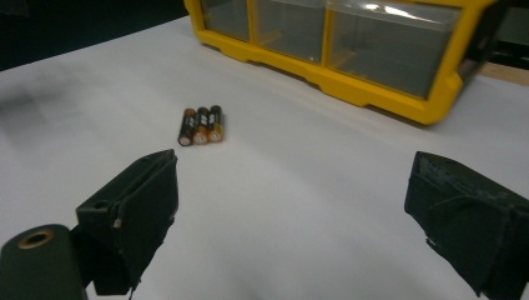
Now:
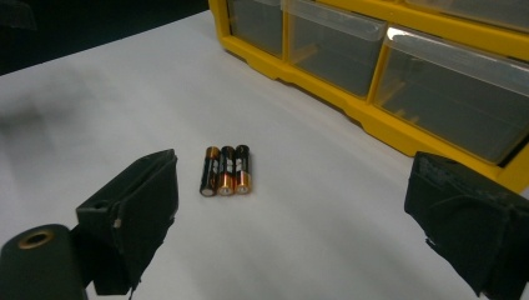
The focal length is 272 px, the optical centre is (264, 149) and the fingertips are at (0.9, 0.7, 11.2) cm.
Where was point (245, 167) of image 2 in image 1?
[217, 120]
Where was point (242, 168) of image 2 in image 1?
[215, 120]
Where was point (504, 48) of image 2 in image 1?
out of view
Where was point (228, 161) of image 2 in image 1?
[203, 117]
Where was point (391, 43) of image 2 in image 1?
[332, 6]
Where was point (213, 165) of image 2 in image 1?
[190, 121]
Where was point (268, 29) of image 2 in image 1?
[239, 22]
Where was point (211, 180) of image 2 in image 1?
[188, 131]
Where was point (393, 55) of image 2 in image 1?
[336, 19]
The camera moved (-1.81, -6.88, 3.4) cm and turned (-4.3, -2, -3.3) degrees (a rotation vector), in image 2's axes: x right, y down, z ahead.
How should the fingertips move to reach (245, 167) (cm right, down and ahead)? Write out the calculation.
Match in image 1: (217, 120)
Lens distortion: small
Corrected for the turn = (217, 120) rotated by (4.3, 2, 3.3) degrees = (229, 97)
Shift in y = 97 - 167 = -70 px
Pixels from centre = 97 - 149 = -52 px
Depth = (focal length * move down - pixels from centre * move ahead) / shift = (272 * (-6.88) - (-52) * 3.4) / (-70) = (-1871.36 - (-176.8)) / (-70) = -1694.56 / (-70) = 24.2 cm
Right of the camera = (x - centre x) * depth / focal length = (245 - 264) * 24.2 / 272 = -1.7 cm
Down from the camera = (y - centre y) * depth / focal length = (167 - 149) * 24.2 / 272 = 1.6 cm
Offset = (right, down, depth) - fingertips = (-1.7, 1.6, 24.2) - (0.9, 0.7, 11.2) = (-2.6, 0.9, 13.0) cm
Between the fingers? no
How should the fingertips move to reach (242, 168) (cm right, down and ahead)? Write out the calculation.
Match in image 1: (215, 120)
Lens distortion: small
Corrected for the turn = (215, 120) rotated by (4.3, 2, 3.3) degrees = (227, 97)
Shift in y = 97 - 168 = -71 px
Pixels from centre = 97 - 149 = -52 px
Depth = (focal length * move down - pixels from centre * move ahead) / shift = (272 * (-6.88) - (-52) * 3.4) / (-71) = (-1871.36 - (-176.8)) / (-71) = -1694.56 / (-71) = 23.9 cm
Right of the camera = (x - centre x) * depth / focal length = (242 - 264) * 23.9 / 272 = -1.9 cm
Down from the camera = (y - centre y) * depth / focal length = (168 - 149) * 23.9 / 272 = 1.7 cm
Offset = (right, down, depth) - fingertips = (-1.9, 1.7, 23.9) - (0.9, 0.7, 11.2) = (-2.8, 1.0, 12.7) cm
Between the fingers? no
